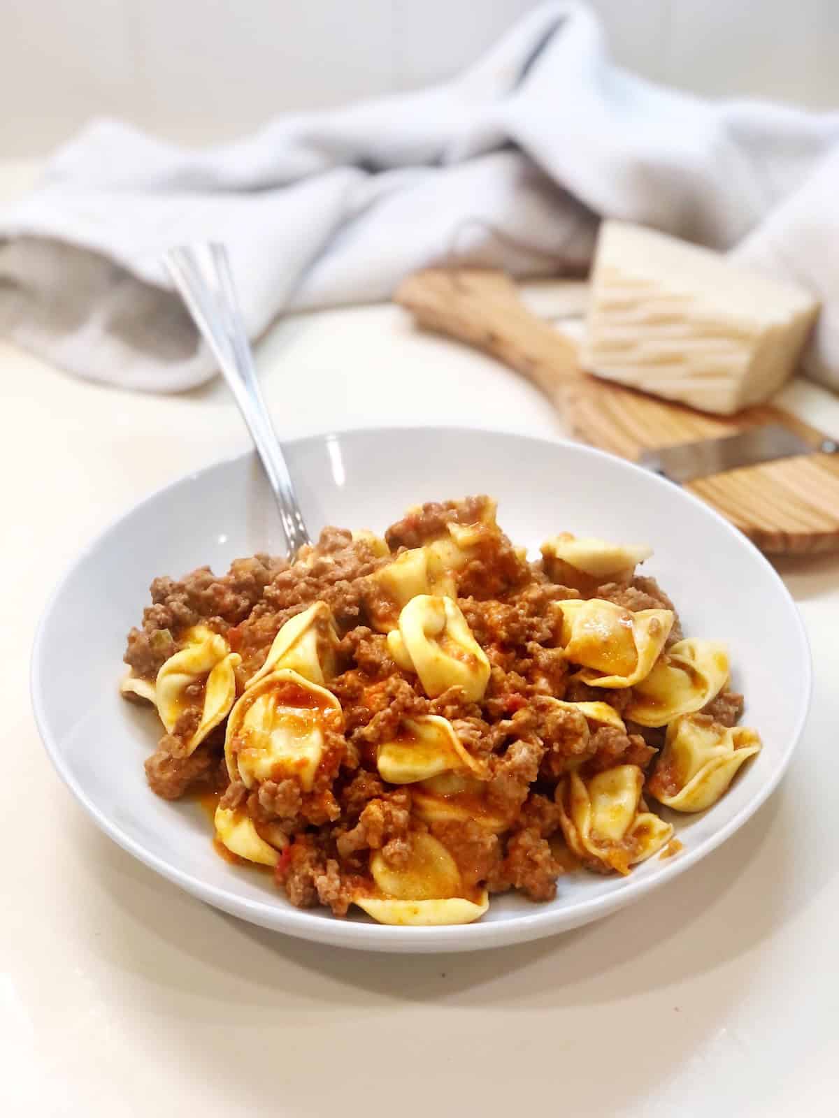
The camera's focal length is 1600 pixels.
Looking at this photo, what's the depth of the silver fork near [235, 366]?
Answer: 537 mm.
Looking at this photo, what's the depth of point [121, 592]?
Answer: 449 mm.
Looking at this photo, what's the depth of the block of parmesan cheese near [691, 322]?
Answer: 591 mm.
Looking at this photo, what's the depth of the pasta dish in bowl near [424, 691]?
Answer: 394 mm.
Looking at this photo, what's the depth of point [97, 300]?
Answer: 645 mm.
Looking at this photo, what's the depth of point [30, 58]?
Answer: 806 mm.
